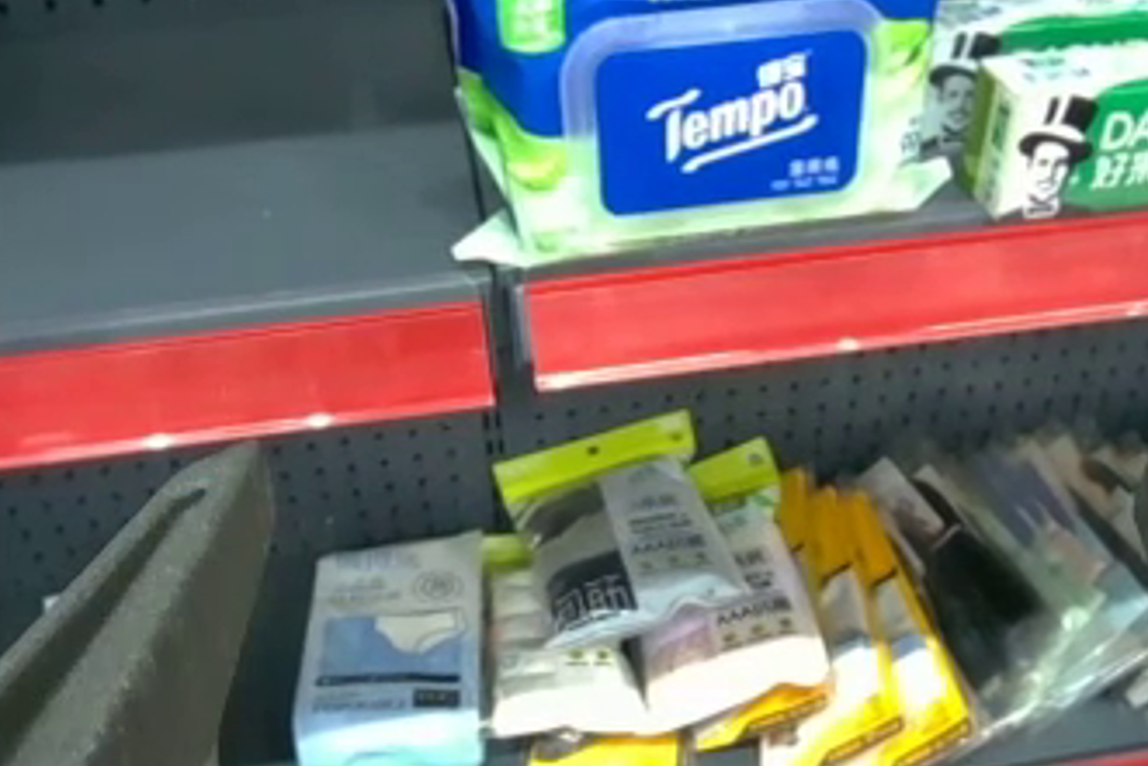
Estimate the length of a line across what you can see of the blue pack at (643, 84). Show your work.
Real size ≈ 16.6 cm
Opposite edges: (462, 96), (925, 67)
Size in pixels = √((925 − 462)² + (96 − 67)²) = 464 px
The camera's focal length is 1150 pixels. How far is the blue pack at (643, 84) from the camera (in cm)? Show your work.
Depth = focal length × real size ÷ size in pixels = 1150 × 16.6 ÷ 464 = 41.1 cm
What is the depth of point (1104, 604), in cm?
82.6
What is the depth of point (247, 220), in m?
0.460
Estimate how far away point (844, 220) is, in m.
0.444
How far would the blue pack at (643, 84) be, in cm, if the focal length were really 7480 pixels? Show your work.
Depth = focal length × real size ÷ size in pixels = 7480 × 16.6 ÷ 464 = 267.6 cm
